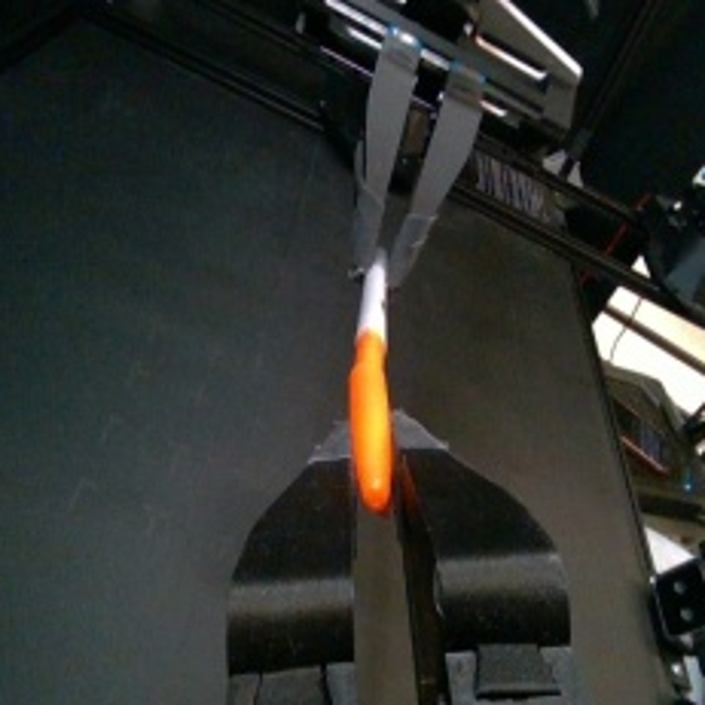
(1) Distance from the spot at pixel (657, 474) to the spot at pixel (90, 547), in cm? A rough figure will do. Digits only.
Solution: 85
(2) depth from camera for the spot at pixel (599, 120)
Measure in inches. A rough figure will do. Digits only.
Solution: 32
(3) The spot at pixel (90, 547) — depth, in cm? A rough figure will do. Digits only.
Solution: 30
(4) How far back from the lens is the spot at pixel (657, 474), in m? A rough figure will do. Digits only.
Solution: 0.80
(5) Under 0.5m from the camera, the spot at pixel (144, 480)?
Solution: Yes.
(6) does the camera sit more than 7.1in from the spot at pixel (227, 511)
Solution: Yes.
